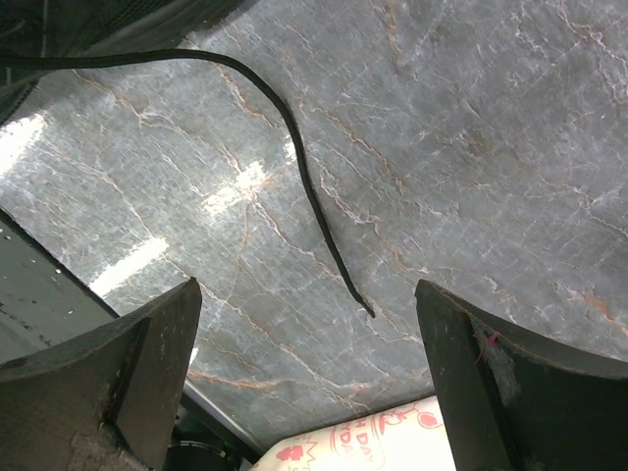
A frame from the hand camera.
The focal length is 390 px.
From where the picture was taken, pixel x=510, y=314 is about 9.5in away.
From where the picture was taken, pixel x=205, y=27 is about 6.8in away.
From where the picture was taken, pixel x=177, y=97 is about 7.6in away.
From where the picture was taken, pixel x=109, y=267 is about 9.8in away.
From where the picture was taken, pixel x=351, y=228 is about 8.7in away.
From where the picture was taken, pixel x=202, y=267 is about 9.6in away.
